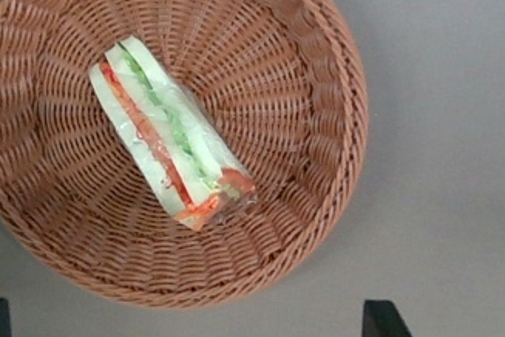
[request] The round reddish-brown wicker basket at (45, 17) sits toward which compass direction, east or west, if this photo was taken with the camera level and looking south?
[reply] East.
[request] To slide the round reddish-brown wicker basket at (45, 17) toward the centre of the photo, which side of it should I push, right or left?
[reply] Left.
